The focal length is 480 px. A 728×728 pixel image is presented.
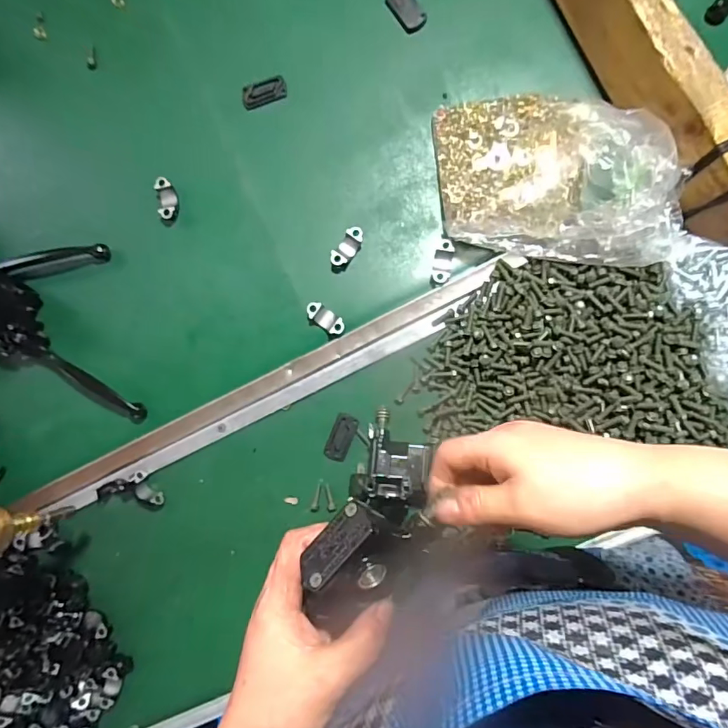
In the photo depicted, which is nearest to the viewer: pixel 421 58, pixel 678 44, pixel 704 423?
pixel 678 44

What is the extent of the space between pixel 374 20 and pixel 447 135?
15.0 cm

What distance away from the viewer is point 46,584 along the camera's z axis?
52.5cm

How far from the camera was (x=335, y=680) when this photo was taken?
25.1cm

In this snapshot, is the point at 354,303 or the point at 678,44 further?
the point at 354,303

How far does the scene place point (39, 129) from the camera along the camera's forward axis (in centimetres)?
55.9

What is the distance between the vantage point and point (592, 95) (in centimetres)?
46.6

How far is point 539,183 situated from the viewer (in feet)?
1.468

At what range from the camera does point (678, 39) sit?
0.376m

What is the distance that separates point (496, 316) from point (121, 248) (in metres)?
0.419

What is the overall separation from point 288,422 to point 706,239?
43.0 centimetres

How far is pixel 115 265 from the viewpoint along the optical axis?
539 mm

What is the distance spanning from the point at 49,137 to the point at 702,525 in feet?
2.330

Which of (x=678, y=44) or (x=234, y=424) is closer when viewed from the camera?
(x=678, y=44)

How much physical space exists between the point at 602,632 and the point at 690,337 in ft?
1.123

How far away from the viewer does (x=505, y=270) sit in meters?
0.475

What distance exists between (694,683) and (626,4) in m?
0.472

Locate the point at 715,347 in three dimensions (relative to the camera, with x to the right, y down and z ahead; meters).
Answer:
(0.317, -0.015, 0.432)

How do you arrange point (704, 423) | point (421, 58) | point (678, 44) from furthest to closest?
1. point (421, 58)
2. point (704, 423)
3. point (678, 44)

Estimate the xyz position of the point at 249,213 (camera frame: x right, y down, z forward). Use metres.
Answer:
(-0.122, -0.162, 0.515)

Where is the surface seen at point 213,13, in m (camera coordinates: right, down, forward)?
(-0.163, -0.379, 0.518)

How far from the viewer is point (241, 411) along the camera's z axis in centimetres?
51.5
